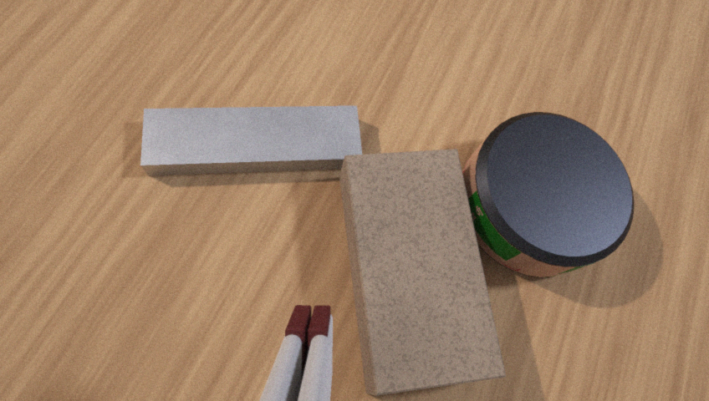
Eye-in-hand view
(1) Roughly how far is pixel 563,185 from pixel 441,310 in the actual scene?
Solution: 9.0 cm
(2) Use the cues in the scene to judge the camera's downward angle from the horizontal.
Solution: 69°
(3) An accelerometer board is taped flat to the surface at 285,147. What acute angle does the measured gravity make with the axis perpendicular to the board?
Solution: 0°
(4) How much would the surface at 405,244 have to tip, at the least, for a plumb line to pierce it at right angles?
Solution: 0°
